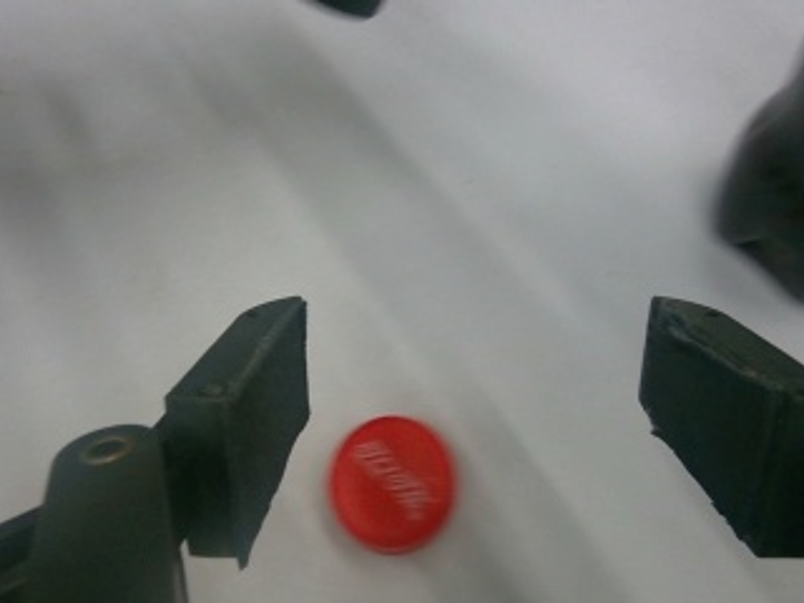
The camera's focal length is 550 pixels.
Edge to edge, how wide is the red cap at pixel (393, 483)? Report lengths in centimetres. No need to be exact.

3 cm

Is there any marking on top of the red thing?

Yes, pale, blurry lettering

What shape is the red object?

Round, like a disc

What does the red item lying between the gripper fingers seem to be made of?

It seems to be made of smooth, slightly shiny plastic.

